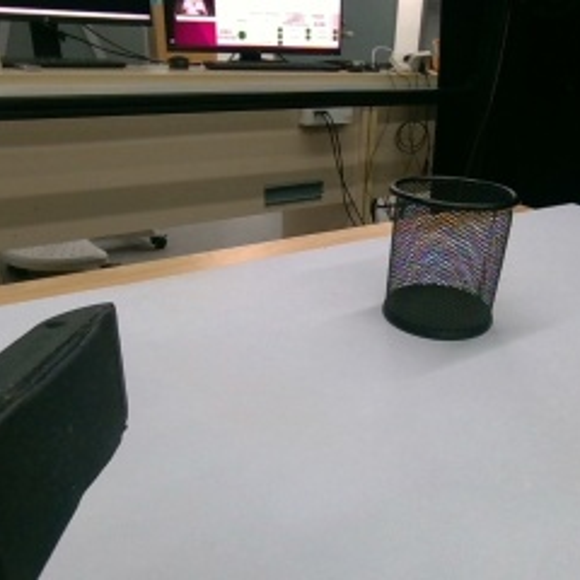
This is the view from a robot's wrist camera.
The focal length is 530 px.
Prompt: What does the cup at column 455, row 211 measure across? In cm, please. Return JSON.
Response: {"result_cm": 7.6}

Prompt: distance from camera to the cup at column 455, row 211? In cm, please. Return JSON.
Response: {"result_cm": 33.1}

